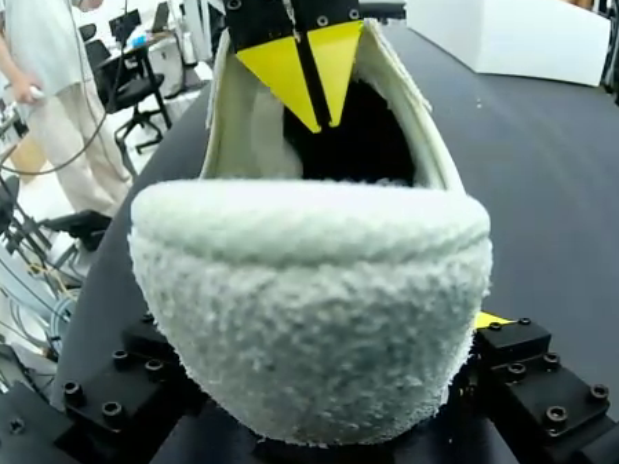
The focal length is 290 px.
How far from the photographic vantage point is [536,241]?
138 millimetres

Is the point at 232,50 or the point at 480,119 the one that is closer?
the point at 232,50

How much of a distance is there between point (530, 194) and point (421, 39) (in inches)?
18.56

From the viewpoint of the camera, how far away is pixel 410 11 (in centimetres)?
50.6

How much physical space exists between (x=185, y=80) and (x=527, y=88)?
6.511 feet

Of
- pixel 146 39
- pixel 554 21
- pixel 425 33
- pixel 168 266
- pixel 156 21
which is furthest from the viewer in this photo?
pixel 156 21

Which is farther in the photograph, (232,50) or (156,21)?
(156,21)

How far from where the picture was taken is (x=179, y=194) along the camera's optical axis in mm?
48

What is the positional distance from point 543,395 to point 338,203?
0.212 feet

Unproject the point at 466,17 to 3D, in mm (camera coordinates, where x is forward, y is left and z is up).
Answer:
(292, -224, 309)

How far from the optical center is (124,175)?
1109 millimetres

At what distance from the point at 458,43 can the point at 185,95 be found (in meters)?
1.767

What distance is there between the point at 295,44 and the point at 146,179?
21.1 centimetres

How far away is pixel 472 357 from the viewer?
73mm

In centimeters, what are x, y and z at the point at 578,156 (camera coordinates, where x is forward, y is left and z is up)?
(18.1, -25.3, 6.4)

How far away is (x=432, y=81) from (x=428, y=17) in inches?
10.86

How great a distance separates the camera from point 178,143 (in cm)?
26.9

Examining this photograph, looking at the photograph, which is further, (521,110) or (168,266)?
(521,110)

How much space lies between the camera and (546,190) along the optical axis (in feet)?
0.530

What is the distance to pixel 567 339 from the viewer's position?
97 mm

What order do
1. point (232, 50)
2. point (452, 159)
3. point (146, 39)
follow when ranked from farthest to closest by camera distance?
point (146, 39)
point (452, 159)
point (232, 50)

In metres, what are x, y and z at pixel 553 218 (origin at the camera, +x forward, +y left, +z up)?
(0.146, -0.163, 0.004)

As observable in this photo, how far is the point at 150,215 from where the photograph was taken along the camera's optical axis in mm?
47
